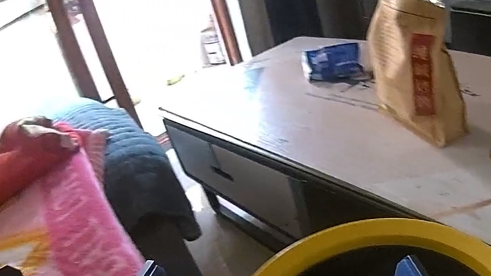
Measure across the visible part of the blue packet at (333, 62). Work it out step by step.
Actual size ≈ 15.2 cm
Opposite edges: (303, 66), (359, 60)
Size in pixels = √((359 - 303)² + (66 - 60)²) = 56 px
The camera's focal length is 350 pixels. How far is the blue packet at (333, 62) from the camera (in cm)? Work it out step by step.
Distance = focal length · actual size / size in pixels = 350 · 15.2 / 56 = 95.0 cm
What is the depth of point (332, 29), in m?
2.01
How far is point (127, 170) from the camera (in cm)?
72.8
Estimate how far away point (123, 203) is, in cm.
70.2
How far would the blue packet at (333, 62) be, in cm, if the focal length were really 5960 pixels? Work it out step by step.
Distance = focal length · actual size / size in pixels = 5960 · 15.2 / 56 = 1617.7 cm
